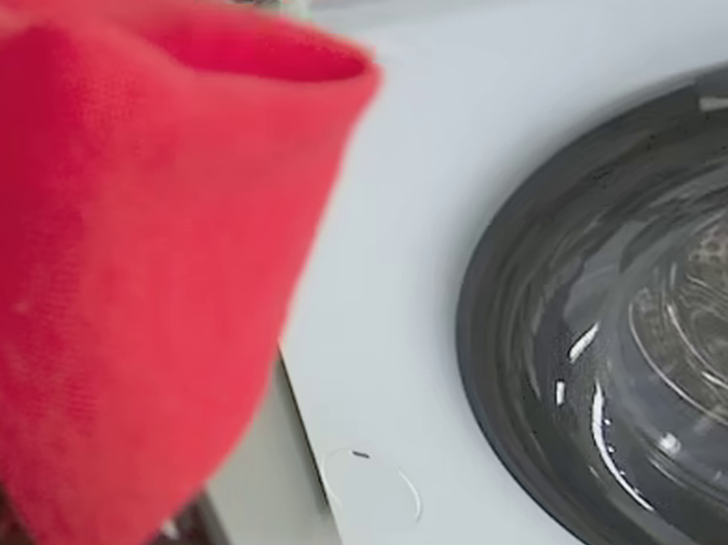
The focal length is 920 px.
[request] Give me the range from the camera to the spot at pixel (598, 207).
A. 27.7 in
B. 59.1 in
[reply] A
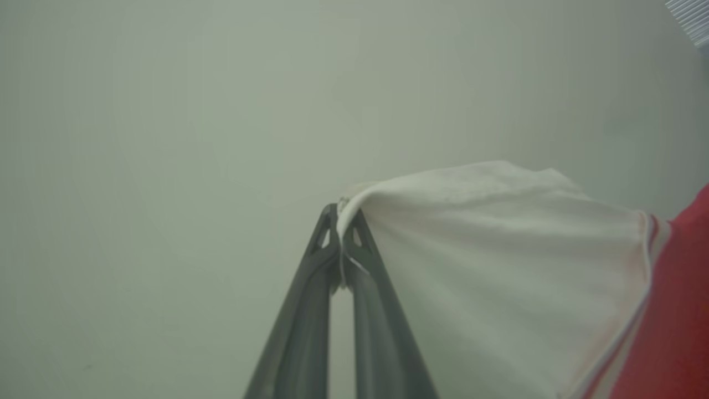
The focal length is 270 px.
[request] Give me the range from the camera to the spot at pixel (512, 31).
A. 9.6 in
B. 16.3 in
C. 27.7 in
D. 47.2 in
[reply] B
